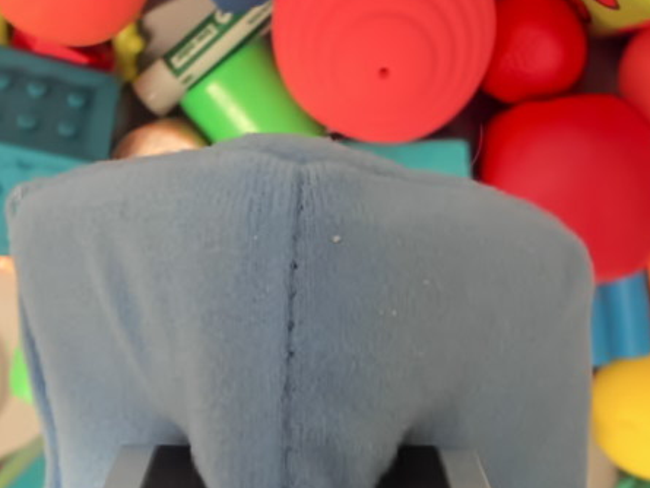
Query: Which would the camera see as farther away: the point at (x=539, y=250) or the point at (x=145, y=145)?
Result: point at (x=145, y=145)
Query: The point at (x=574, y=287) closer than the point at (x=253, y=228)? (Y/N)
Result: N
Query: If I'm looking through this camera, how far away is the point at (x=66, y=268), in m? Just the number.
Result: 0.111
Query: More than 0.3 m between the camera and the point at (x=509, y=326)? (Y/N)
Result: N
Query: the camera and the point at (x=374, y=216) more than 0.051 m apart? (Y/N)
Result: Y
